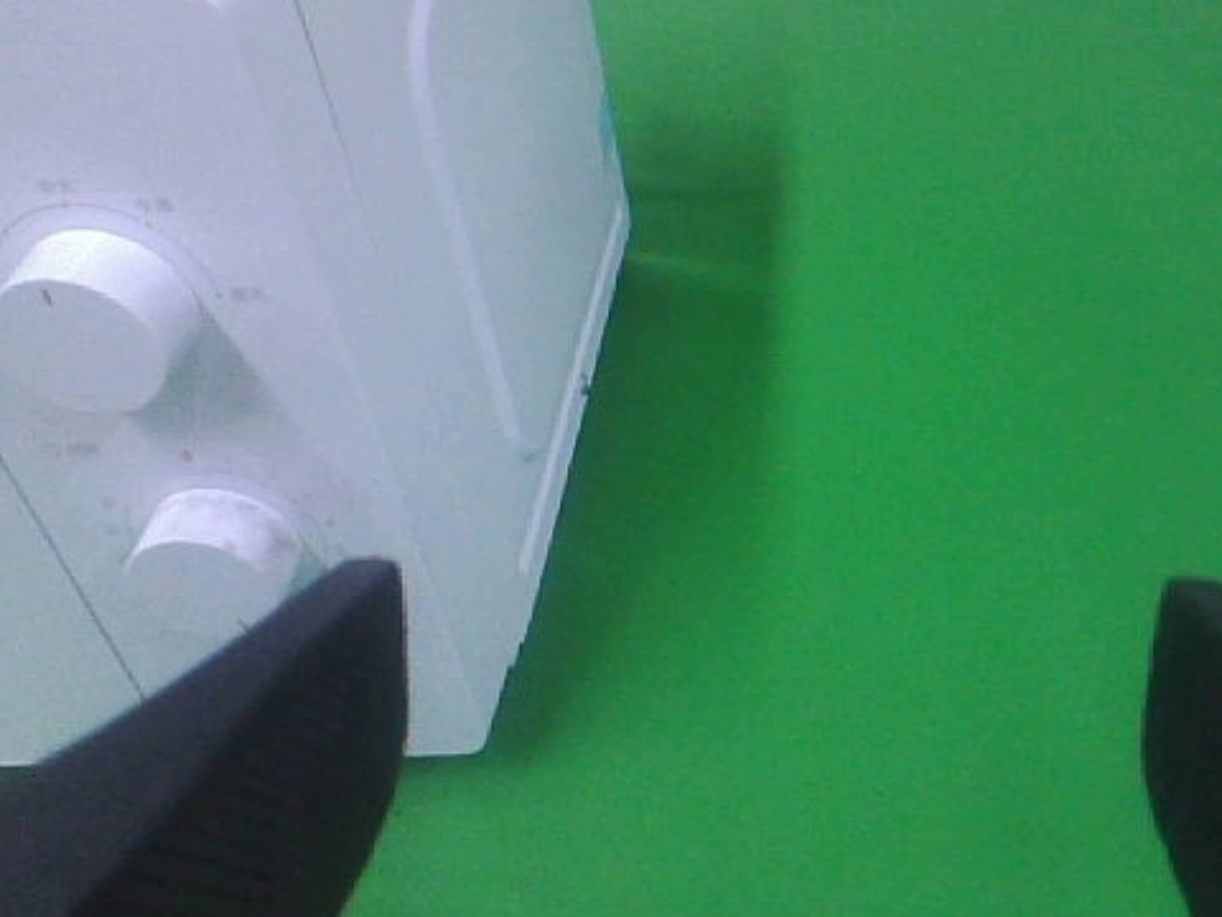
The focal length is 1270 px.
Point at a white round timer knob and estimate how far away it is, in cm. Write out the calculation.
Pixel: (90, 322)
Endpoints: (42, 396), (141, 248)
Size in the image = √((141 − 42)² + (396 − 248)²) = 178 px
Actual size ≈ 3.9 cm
Depth = focal length × actual size / size in the image = 1270 × 3.9 / 178 = 27.8 cm
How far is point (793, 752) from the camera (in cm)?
38.1
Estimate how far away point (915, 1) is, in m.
0.801
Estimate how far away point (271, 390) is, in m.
0.292
